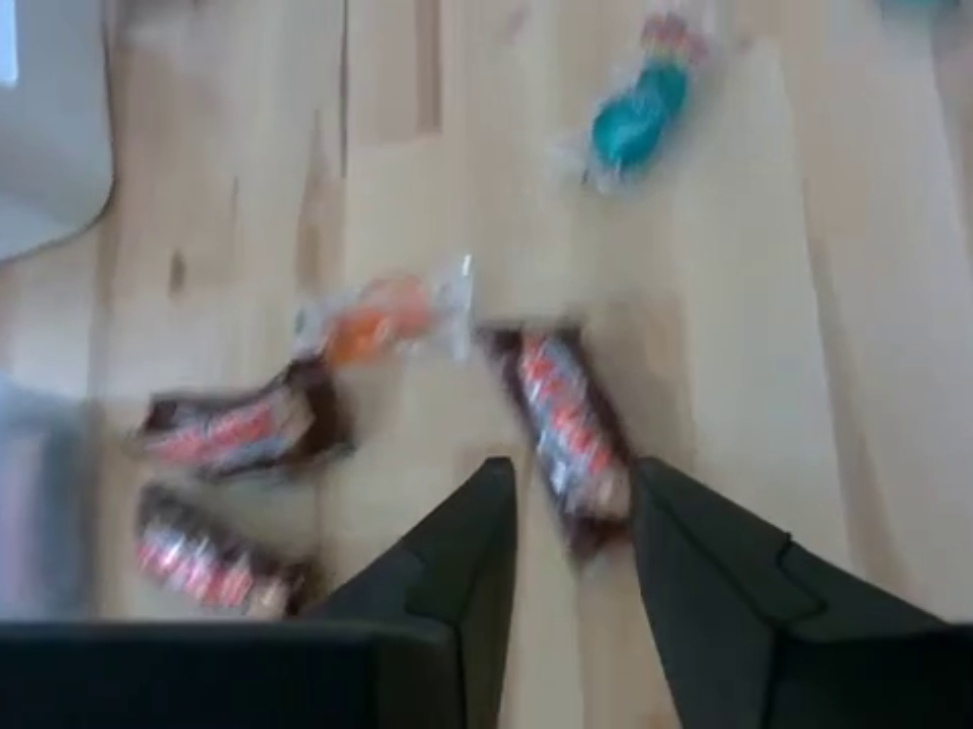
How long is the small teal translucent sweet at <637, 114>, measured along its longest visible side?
around 4.4 cm
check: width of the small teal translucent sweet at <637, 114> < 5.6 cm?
Yes
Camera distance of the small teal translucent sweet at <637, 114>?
It's 23.3 cm away.
